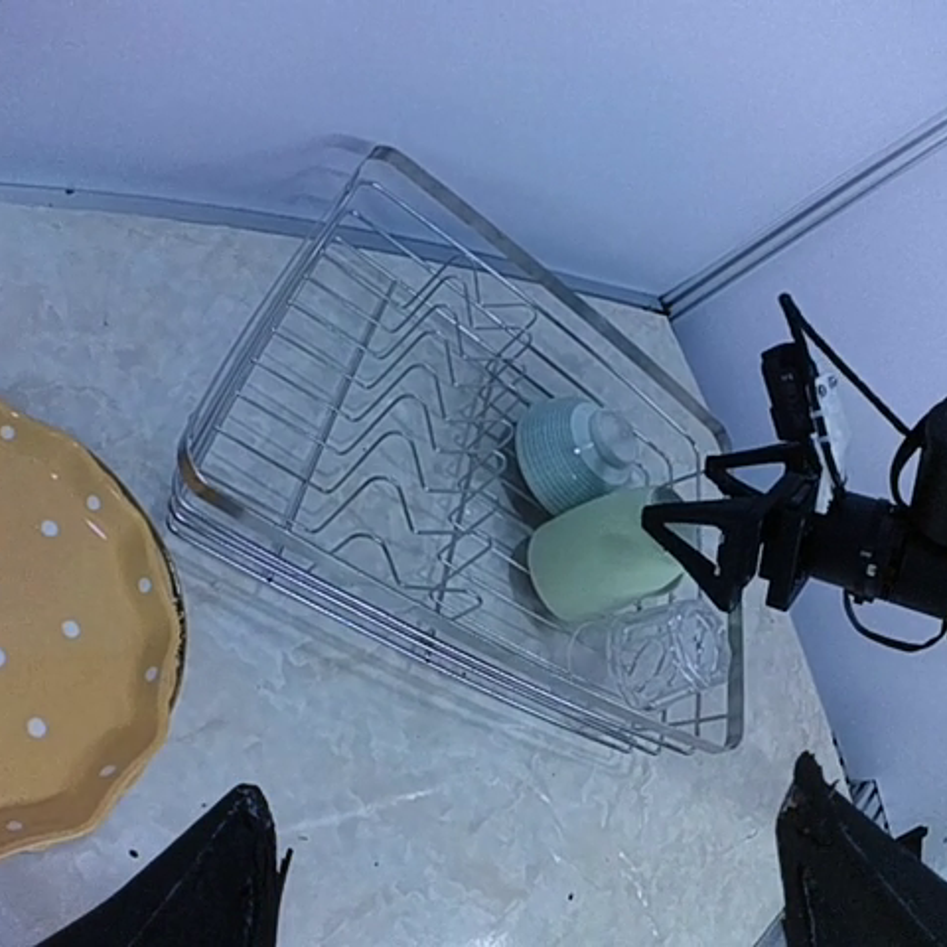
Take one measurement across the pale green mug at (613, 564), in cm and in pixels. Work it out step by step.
Real size ≈ 7.7 cm
Edge pixels: (592, 500), (627, 605)
Size in pixels = √((627 − 592)² + (605 − 500)²) = 111 px
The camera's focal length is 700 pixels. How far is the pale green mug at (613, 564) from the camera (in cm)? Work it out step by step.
Depth = focal length × real size ÷ size in pixels = 700 × 7.7 ÷ 111 = 48.6 cm
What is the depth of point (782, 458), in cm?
38.8
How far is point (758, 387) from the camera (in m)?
0.914
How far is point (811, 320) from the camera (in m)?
0.855
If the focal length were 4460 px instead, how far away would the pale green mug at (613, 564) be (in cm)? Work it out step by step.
Depth = focal length × real size ÷ size in pixels = 4460 × 7.7 ÷ 111 = 309.4 cm
